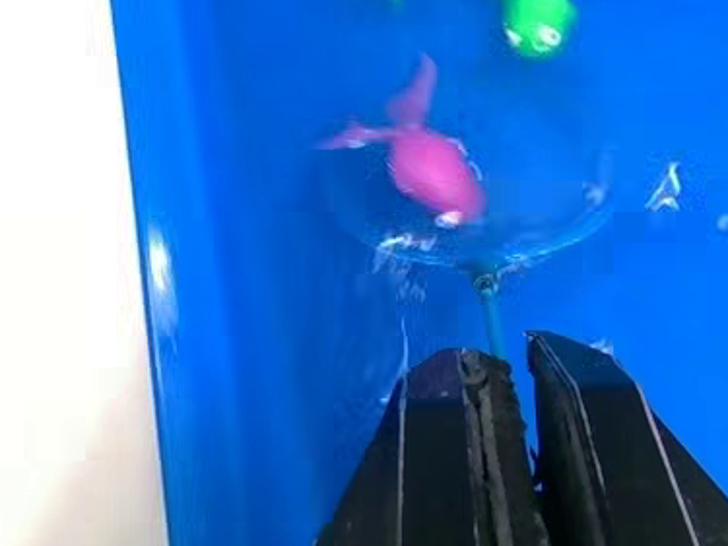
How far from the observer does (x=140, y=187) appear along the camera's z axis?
11.4 cm

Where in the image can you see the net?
(470, 206)

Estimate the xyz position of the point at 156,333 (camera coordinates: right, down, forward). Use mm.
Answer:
(-27, 8, 105)

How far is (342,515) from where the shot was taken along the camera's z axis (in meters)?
0.064

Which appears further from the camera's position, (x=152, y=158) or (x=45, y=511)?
(x=45, y=511)

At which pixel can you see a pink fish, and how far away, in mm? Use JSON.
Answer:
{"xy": [430, 170], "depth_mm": 163}

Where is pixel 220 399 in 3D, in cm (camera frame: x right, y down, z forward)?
(-2.2, 2.0, 12.3)

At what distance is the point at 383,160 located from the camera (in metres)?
0.174

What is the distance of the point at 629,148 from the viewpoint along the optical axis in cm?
17.8

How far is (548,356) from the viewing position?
79 millimetres

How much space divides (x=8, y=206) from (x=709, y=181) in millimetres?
170

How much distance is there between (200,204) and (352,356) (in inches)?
1.73

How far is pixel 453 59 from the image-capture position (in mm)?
187

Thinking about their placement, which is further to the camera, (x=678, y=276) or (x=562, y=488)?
(x=678, y=276)

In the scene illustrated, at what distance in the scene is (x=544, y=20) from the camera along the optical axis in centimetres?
18.1

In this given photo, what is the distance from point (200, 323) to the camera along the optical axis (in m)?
0.127

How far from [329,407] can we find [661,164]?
3.83 inches

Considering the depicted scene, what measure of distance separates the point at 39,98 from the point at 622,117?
0.148 meters

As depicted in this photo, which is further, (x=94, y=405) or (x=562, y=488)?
(x=94, y=405)
